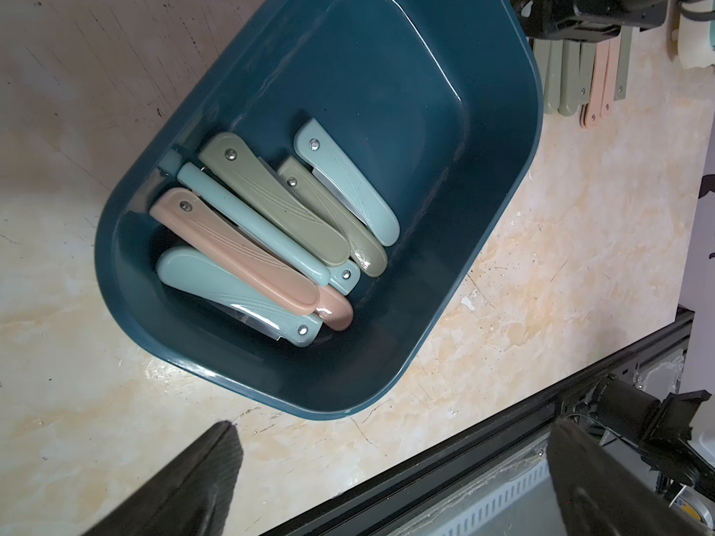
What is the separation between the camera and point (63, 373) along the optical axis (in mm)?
186

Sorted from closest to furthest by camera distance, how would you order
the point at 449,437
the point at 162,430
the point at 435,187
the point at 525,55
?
the point at 525,55 < the point at 162,430 < the point at 435,187 < the point at 449,437

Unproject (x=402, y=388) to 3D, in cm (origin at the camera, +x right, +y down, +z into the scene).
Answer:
(4.1, 9.9, 29.0)

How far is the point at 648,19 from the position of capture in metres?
0.18

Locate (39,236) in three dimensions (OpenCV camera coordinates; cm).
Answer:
(-14.8, -1.4, 17.0)

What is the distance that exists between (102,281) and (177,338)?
37 millimetres

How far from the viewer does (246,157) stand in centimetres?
17.9

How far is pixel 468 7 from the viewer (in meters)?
0.19

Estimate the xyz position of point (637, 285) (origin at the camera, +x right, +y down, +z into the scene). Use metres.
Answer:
(0.418, 0.025, 0.455)

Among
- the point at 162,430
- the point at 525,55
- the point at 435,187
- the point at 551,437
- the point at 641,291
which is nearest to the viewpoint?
the point at 551,437

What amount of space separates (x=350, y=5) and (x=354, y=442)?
0.30 meters

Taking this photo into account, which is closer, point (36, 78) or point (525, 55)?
point (36, 78)

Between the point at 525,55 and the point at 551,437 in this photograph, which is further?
the point at 525,55

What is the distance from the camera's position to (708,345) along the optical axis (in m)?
0.57

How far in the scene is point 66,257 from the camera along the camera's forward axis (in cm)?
17.6

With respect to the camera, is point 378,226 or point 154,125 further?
point 378,226

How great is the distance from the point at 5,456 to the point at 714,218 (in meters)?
0.92

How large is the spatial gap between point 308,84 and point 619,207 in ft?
1.34

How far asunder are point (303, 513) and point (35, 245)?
249 mm

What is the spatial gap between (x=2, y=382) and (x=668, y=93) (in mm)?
664

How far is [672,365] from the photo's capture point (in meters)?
0.56

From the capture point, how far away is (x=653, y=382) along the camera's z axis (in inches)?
21.02

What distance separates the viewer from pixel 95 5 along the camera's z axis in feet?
0.52
